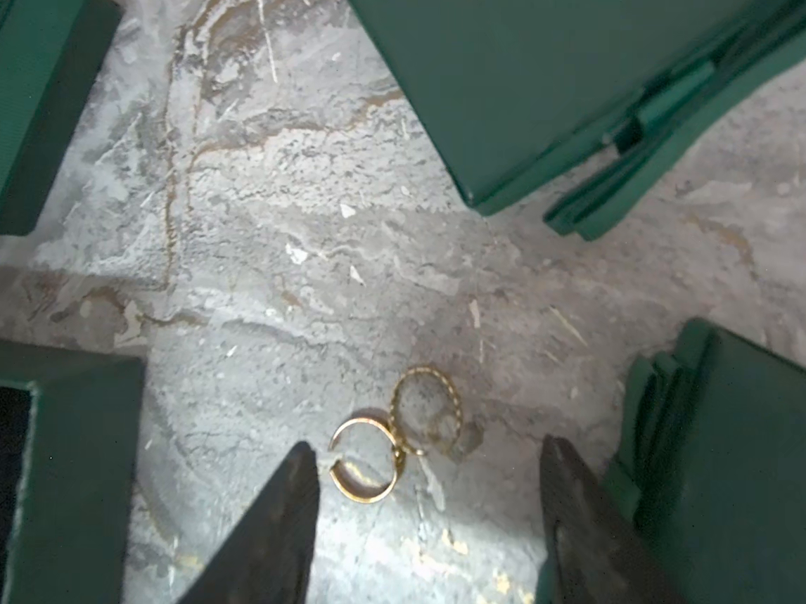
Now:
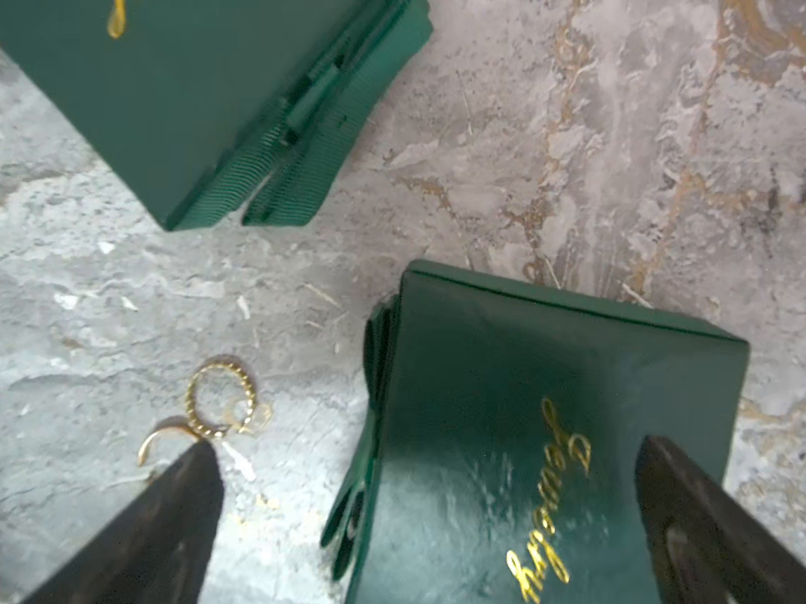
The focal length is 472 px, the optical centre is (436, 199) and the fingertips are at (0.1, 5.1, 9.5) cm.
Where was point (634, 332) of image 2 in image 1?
out of view
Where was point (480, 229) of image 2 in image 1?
[789, 303]
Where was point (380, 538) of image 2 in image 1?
out of view
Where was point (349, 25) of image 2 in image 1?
[741, 20]
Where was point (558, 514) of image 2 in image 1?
out of view
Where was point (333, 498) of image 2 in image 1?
[535, 571]
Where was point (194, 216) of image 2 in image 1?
[495, 200]
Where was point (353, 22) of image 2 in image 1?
[746, 16]
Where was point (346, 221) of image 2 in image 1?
[615, 250]
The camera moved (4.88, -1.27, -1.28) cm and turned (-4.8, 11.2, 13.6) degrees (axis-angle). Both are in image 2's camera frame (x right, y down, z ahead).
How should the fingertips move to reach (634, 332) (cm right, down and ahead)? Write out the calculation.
In image 1: out of view, so can't triangulate
Estimated depth ≈ 11.6 cm
Right of the camera ≈ 4.9 cm
Down from the camera ≈ 3.1 cm
Offset = (right, down, depth) − fingertips = (4.9, 3.1, 11.6) − (0.1, 5.1, 9.5) = (4.8, -2.0, 2.1) cm
Between the fingers? no
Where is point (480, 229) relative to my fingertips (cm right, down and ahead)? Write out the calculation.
In image 1: (789, 303)
Lens distortion: small
With the camera's turn undone = (789, 303) rotated by (4.8, -11.2, -13.6) degrees = (669, 188)
Disparity in x = 669 − 480 = 189 px
Pixels from centre = 669 − 436 = 233 px
Depth = (focal length × move right − pixels from centre × move ahead) / disparity = (472 × 4.88 − 233 × (-1.28)) / 189 = (2303.36 − (-298.24)) / 189 = 2601.6 / 189 = 13.8 cm
Right of the camera = (x − centre x) × depth / focal length = (480 − 436) × 13.8 / 472 = 1.3 cm
Down from the camera = (y − centre y) × depth / focal length = (229 − 199) × 13.8 / 472 = 0.9 cm
Offset = (right, down, depth) − fingertips = (1.3, 0.9, 13.8) − (0.1, 5.1, 9.5) = (1.2, -4.2, 4.3) cm
Between the fingers? no
